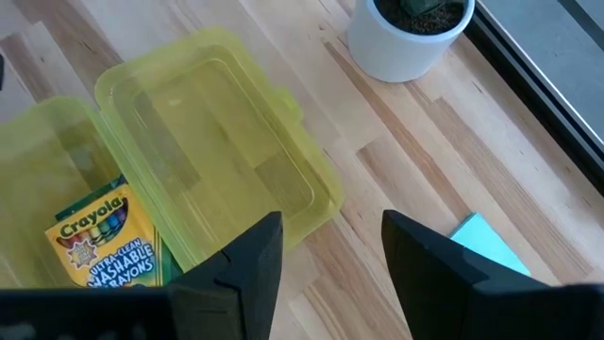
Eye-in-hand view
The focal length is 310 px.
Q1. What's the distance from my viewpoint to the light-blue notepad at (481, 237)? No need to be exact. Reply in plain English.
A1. Depth: 12 inches.

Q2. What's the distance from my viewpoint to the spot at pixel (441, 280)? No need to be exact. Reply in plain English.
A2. Depth: 3 inches.

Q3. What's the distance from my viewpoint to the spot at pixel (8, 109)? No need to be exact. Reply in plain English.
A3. Depth: 11 inches.

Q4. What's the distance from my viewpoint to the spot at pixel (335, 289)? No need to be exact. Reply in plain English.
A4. Depth: 11 inches.

